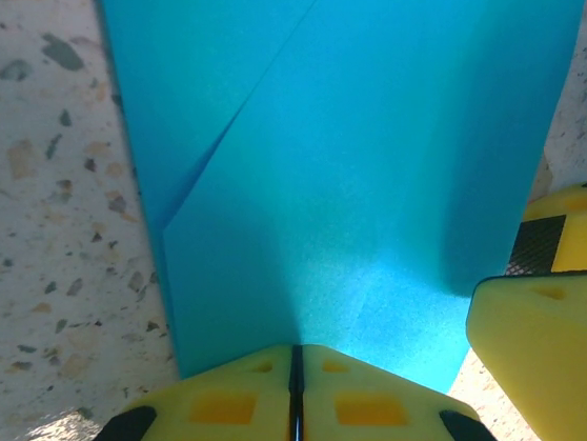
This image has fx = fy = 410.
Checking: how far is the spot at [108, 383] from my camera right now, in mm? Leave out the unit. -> 74
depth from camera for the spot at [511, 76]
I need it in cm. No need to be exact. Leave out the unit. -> 9
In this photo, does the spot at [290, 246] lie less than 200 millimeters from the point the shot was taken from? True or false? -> true
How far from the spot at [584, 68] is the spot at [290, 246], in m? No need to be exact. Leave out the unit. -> 0.09
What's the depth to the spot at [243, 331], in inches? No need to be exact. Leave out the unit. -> 3
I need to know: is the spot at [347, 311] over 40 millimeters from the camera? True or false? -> true
